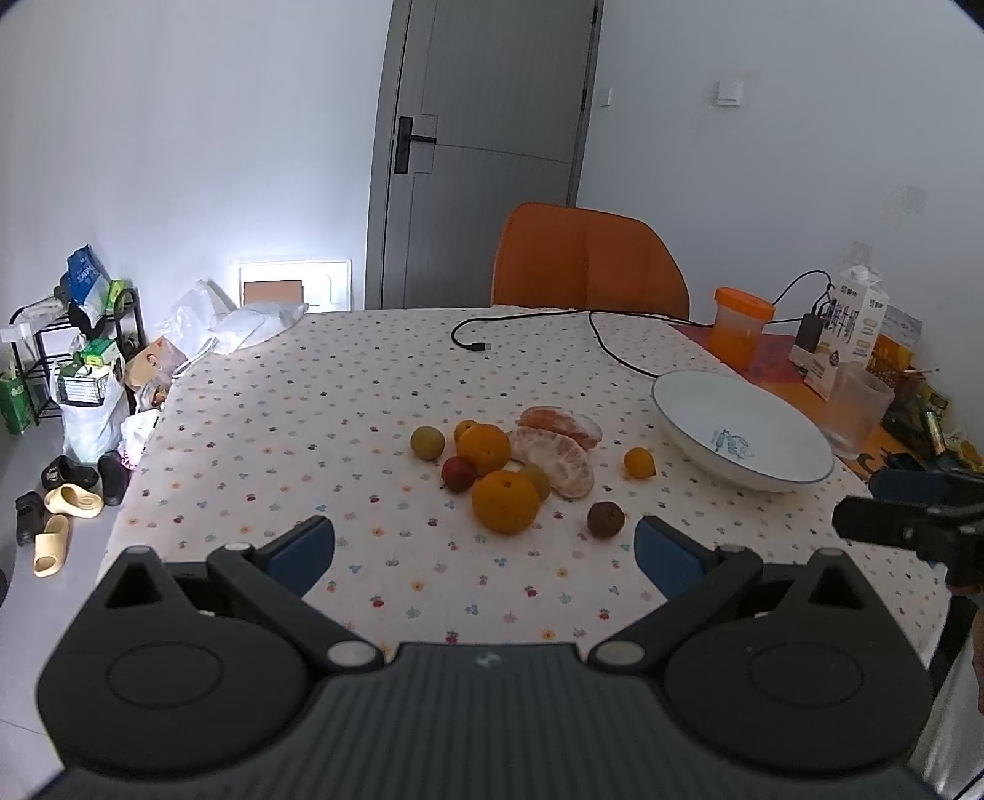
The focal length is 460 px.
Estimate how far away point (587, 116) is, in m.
1.632
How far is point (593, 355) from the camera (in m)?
0.572
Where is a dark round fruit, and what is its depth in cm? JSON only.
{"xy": [606, 517], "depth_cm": 29.0}
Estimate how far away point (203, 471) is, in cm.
29.6
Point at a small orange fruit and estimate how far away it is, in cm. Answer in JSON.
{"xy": [503, 498], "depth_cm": 28.1}
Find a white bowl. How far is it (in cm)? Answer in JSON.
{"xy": [736, 429], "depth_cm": 44.1}
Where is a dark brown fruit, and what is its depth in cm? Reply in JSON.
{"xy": [459, 476], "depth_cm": 31.3}
